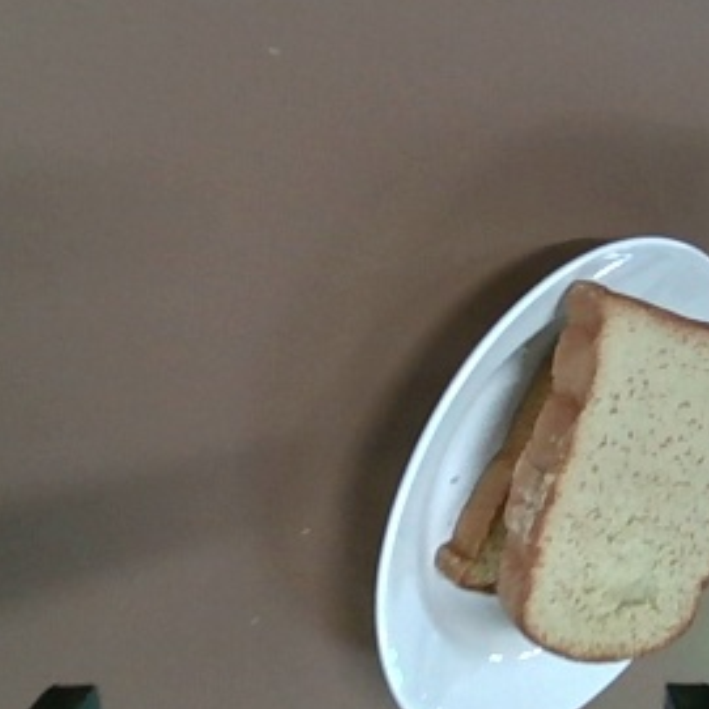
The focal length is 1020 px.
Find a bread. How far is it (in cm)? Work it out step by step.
Position in the image: (634, 461)
Opposite edges: (570, 658), (679, 316)
Size in the image = sqrt((679 - 570)**2 + (658 - 316)**2) = 359 px
Physical size ~ 13.6 cm
Distance from the camera = focal length * physical size / size in the image = 1020 * 13.6 / 359 = 38.6 cm
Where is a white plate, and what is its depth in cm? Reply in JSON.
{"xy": [472, 681], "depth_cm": 42.0}
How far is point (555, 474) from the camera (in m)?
0.36
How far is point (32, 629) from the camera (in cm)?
29.4
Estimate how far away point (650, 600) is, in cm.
40.1
